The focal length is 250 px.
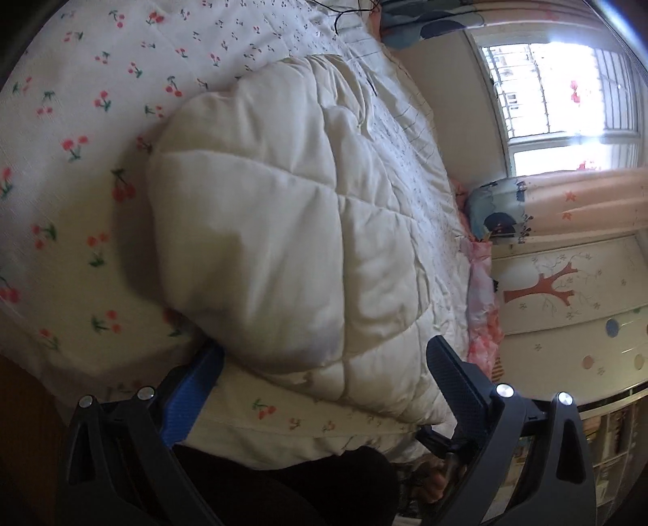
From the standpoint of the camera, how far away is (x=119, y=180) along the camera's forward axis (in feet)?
0.267

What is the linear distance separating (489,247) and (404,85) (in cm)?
89.0

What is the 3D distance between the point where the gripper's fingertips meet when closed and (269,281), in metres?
0.053

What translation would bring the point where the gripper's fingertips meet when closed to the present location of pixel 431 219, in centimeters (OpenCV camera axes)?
(33.4, -19.8, 59.6)

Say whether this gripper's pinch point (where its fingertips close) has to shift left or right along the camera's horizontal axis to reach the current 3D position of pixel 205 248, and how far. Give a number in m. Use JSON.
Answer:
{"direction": "left", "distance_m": 0.041}

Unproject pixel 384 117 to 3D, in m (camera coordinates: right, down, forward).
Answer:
(0.163, -0.425, 0.579)

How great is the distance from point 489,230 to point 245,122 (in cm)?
165.4

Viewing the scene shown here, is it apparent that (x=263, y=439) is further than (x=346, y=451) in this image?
No

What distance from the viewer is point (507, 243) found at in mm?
1426

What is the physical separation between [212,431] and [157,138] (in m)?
0.170

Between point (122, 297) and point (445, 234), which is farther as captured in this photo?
point (445, 234)

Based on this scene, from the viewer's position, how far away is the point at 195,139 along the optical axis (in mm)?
76

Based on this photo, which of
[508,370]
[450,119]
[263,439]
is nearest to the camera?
[263,439]

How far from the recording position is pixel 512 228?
125.6 centimetres

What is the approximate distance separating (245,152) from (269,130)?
0.018 m

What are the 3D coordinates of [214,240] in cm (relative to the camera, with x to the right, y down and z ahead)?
(-3.8, -1.1, 7.9)

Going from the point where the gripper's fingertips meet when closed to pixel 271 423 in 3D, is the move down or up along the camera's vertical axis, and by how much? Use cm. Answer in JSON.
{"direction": "down", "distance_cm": 6.9}

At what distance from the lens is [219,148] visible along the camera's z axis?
0.266ft

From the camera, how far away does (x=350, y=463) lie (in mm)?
229

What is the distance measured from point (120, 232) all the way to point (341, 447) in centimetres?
28.1

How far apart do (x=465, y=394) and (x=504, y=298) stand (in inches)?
74.45

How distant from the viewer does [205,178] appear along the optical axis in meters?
0.076

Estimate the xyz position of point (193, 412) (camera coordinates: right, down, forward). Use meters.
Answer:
(-0.050, 0.053, 0.074)

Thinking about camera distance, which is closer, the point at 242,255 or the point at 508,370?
the point at 242,255

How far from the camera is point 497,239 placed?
1431mm

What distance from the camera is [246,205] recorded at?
86 mm

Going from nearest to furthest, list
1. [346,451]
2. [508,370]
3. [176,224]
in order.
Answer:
[176,224] → [346,451] → [508,370]
